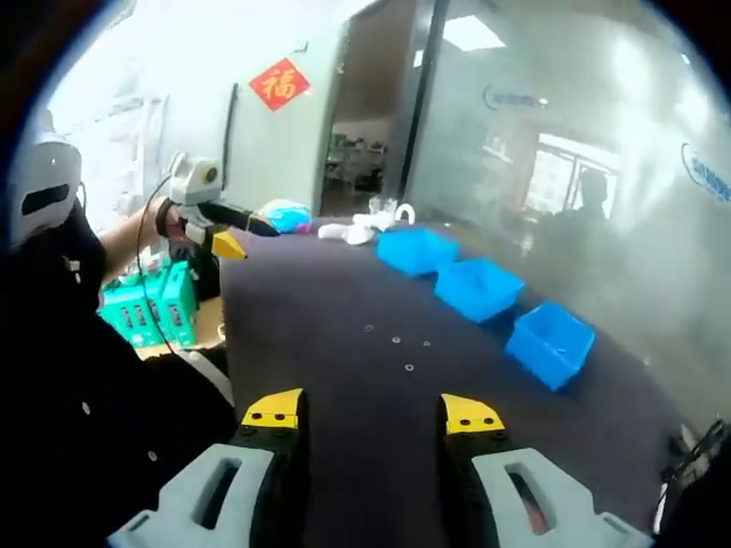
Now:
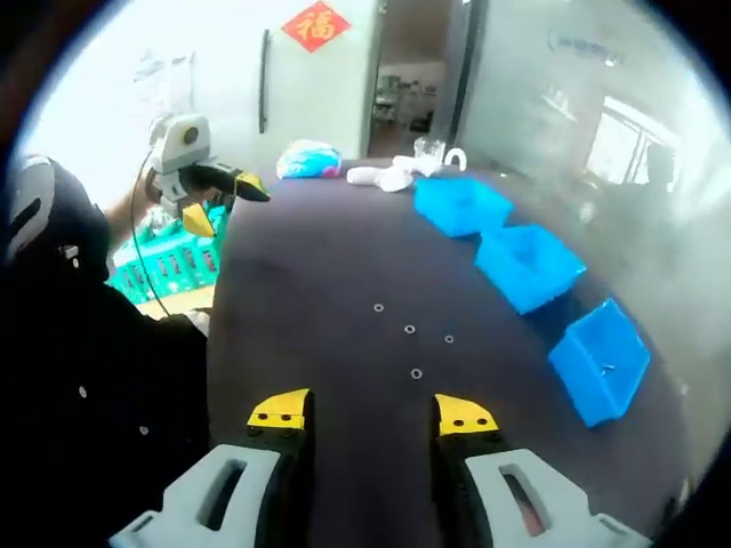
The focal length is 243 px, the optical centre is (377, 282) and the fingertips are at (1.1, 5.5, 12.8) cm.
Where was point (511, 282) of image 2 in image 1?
[466, 301]
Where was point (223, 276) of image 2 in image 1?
[229, 308]
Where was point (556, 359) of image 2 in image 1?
[513, 346]
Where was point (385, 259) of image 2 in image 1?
[364, 294]
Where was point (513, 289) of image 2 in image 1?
[468, 306]
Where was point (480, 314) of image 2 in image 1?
[446, 327]
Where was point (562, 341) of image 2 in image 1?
[514, 333]
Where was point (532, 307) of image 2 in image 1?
[486, 317]
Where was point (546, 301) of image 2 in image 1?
[496, 313]
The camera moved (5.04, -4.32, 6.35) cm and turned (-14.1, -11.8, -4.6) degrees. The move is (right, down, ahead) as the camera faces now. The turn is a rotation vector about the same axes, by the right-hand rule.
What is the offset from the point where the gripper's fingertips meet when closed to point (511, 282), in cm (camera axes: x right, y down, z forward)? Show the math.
Match in image 1: (466, 301)
Lens distortion: large, but it mostly cancels out here
Without the rotation = (466, 301) rotated by (14.1, 11.8, 4.6) degrees = (530, 250)
Parallax in y = 250 - 282 = -32 px
Pixels from centre = 250 - 282 = -32 px
Depth = (focal length · move down - pixels from centre · move ahead) / parallax = (243 · (-4.32) - (-32) · 6.35) / (-32) = (-1049.76 - (-203.2)) / (-32) = -846.56 / (-32) = 26.5 cm
Right of the camera ≈ 16.3 cm
Down from the camera ≈ 0.0 cm
Offset = (right, down, depth) - fingertips = (16.3, 0.0, 26.5) - (1.1, 5.5, 12.8) = (15.2, -5.5, 13.7) cm
Between the fingers? no
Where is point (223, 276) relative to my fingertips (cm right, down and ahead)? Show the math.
Match in image 1: (229, 308)
Lens distortion: large, but it mostly cancels out here
Without the rotation = (229, 308) rotated by (14.1, 11.8, 4.6) degrees = (291, 239)
Parallax in x = 291 - 223 = 68 px
Pixels from centre = 291 - 377 = -86 px
Depth = (focal length · move right - pixels from centre · move ahead) / parallax = (243 · 5.04 - (-86) · 6.35) / 68 = (1224.72 - (-546.1)) / 68 = 1770.82 / 68 = 26.0 cm
Right of the camera ≈ -19.4 cm
Down from the camera ≈ -0.7 cm
Offset = (right, down, depth) - fingertips = (-19.4, -0.7, 26.0) - (1.1, 5.5, 12.8) = (-20.5, -6.2, 13.2) cm
Between the fingers? no
